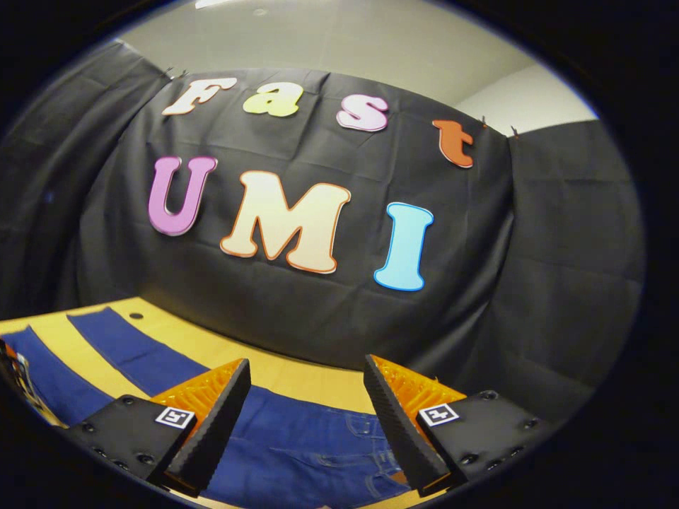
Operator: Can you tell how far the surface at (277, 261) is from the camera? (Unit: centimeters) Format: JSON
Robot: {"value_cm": 63.3}
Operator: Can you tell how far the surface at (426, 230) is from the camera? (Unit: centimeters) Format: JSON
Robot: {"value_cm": 69.6}
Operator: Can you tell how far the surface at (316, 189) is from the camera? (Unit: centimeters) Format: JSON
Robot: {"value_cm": 65.4}
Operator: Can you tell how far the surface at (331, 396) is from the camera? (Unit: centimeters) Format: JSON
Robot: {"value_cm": 49.0}
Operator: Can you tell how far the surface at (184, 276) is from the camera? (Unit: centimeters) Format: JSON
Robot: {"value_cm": 60.5}
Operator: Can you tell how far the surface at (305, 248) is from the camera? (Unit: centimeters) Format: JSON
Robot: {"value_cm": 64.1}
